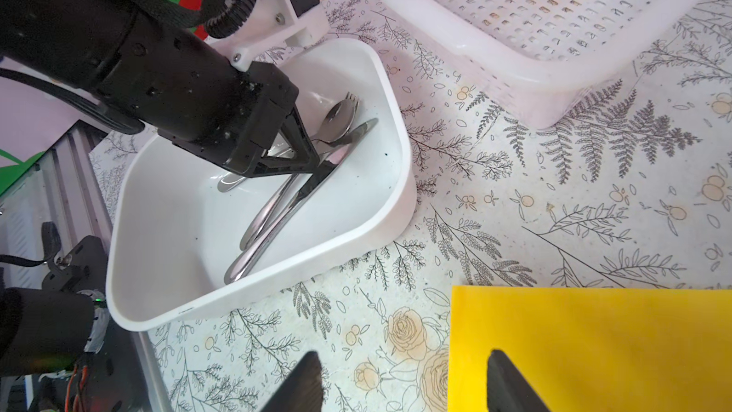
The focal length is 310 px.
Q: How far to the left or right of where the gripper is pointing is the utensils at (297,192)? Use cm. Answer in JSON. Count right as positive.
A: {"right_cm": -9.5}
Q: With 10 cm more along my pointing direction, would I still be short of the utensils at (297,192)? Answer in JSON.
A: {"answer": true}
